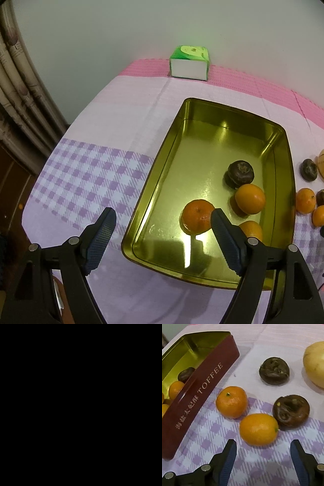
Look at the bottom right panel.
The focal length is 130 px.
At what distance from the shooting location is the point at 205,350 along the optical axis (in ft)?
0.932

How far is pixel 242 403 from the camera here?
15.3cm

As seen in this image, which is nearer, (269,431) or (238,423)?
(269,431)

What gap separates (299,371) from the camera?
0.178 m

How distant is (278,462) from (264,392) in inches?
3.69

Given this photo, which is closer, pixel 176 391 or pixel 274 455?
pixel 274 455

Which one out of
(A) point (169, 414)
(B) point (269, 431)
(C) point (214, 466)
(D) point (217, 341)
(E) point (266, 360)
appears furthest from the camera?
(D) point (217, 341)

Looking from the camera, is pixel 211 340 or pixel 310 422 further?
pixel 211 340

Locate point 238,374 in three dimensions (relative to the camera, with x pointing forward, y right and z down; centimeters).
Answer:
(20.8, -0.9, -4.9)

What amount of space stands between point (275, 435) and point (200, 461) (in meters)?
0.107

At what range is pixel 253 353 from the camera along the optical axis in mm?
226

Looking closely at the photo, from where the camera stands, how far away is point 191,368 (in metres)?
0.228

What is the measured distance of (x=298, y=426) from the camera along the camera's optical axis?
14.1cm

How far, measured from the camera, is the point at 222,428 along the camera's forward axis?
0.559 feet

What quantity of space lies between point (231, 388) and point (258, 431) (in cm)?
6.5

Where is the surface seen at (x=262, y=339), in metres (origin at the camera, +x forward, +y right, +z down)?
(0.241, 0.036, -0.134)

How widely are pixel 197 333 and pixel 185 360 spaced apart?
0.076 meters

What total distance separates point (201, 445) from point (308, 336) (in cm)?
27.5

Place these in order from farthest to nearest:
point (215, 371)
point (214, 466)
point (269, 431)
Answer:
point (215, 371) → point (269, 431) → point (214, 466)

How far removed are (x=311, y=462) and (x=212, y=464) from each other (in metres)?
0.069

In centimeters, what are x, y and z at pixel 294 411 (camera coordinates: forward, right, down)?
(13.0, 5.4, 0.7)

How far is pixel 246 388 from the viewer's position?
0.190 metres

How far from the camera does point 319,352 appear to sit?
0.429ft
